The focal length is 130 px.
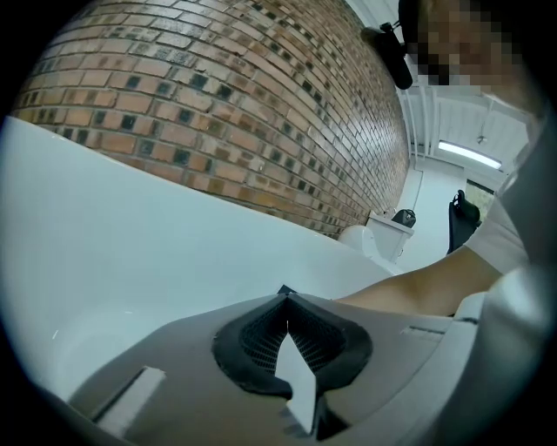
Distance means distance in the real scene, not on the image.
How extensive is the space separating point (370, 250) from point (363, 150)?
0.709 meters

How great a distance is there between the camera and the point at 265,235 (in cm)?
49.5

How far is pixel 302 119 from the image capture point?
1.506 feet

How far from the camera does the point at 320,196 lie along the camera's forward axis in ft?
2.310

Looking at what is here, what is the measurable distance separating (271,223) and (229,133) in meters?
0.344

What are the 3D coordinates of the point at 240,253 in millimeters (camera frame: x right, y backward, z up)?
(-143, -450, -110)

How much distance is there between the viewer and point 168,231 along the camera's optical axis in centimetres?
29.8

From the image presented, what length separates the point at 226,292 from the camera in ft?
1.389

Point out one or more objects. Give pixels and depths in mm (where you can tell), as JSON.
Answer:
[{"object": "toilet", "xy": [355, 236], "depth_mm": 768}, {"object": "brick wall", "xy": [218, 96]}]

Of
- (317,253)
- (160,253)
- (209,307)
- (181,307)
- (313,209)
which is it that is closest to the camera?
(160,253)

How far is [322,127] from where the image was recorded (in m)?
0.526

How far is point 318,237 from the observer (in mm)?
543

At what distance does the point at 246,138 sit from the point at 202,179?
7.77 inches

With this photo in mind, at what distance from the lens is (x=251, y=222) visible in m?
0.451

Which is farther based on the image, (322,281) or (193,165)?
(322,281)

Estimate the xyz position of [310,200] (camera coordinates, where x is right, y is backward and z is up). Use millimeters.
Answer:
(155, -670, 117)

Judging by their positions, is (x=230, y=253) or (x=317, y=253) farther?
(x=317, y=253)

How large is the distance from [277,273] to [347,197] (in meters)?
0.724
